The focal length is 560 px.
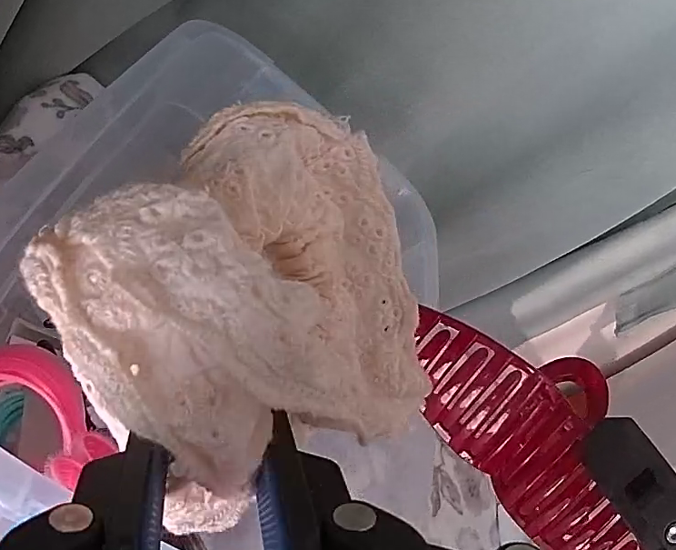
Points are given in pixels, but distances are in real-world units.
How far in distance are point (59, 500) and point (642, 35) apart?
0.48 meters

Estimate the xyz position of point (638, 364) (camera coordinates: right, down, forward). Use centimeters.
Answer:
(36.8, 10.3, 59.7)

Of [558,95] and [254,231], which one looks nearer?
[254,231]

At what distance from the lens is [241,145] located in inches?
4.98

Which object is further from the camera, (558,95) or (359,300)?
(558,95)

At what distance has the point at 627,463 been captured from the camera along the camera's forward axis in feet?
0.42

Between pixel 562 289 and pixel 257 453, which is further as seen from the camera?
pixel 562 289

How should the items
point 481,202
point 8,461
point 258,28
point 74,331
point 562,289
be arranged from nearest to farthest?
point 74,331 < point 8,461 < point 258,28 < point 481,202 < point 562,289

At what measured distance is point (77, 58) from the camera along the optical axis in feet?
1.30

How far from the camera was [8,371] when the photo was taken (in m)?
0.20

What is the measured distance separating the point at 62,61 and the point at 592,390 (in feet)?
1.43

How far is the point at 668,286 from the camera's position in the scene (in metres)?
0.52

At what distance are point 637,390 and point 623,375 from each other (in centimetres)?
3.1

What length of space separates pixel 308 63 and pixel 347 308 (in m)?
0.33

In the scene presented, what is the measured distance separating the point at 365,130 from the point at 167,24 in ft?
0.60

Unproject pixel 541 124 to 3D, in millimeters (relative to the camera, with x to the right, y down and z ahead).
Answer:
(177, -123, 439)

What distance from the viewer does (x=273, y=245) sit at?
127 millimetres

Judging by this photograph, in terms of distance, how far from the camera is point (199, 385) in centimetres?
10.6

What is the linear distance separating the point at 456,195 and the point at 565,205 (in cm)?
10.0

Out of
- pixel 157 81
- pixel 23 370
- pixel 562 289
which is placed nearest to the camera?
pixel 23 370

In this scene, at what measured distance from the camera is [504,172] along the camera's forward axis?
0.46 metres

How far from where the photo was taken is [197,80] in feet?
1.08

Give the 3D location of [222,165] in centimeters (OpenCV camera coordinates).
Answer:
(-2.6, -2.5, 12.3)
